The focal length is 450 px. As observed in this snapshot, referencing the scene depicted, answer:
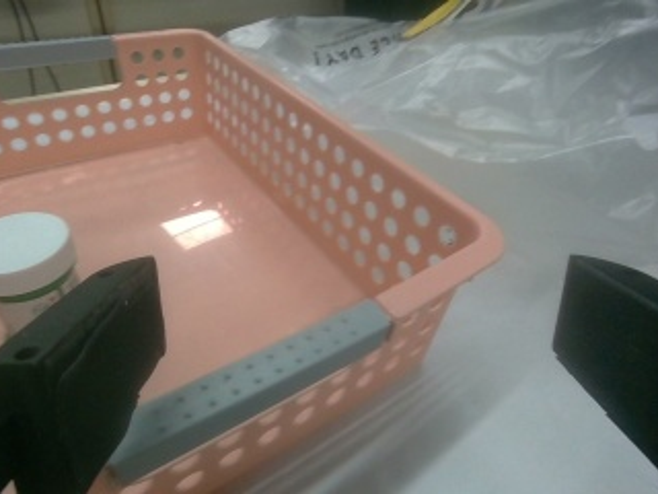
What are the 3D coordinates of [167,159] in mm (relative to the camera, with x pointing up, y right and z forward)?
(67, -124, 339)

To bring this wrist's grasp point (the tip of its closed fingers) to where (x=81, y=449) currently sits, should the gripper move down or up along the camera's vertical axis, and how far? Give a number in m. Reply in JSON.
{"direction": "down", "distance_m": 0.021}

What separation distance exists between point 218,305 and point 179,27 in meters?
1.51

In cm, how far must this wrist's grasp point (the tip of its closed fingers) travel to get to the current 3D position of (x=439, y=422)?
11.9

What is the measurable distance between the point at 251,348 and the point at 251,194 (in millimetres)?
129

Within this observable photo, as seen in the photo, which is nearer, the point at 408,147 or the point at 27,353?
the point at 27,353

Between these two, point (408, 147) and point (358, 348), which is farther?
point (408, 147)

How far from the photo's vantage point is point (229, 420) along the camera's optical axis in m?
0.11

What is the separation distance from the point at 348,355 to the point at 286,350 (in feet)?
0.06

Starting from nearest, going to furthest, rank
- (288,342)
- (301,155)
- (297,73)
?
(288,342), (301,155), (297,73)

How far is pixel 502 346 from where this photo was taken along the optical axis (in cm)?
23.5

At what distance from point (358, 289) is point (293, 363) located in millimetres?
136

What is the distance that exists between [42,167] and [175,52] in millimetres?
130

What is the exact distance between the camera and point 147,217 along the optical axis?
28.6 centimetres

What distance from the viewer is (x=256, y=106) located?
288 mm

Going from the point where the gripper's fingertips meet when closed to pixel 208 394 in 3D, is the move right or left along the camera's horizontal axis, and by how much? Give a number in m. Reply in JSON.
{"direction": "left", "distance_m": 0.036}

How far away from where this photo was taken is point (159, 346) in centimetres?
8.6

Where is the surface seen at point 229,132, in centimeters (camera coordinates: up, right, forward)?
(8.6, -7.5, 33.2)

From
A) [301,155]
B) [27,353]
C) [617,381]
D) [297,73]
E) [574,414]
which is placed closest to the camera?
[27,353]

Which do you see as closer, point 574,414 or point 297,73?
point 574,414

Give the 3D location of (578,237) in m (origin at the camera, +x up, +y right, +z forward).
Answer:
(0.006, 0.172, 0.312)

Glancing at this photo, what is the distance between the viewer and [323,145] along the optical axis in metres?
0.24

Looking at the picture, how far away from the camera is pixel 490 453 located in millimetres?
191

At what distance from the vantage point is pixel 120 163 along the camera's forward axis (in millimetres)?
328

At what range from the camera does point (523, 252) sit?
294mm

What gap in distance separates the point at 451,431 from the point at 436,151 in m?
0.25

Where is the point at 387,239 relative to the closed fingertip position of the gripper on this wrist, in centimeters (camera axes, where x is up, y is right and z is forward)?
(1.1, 2.2, 10.4)
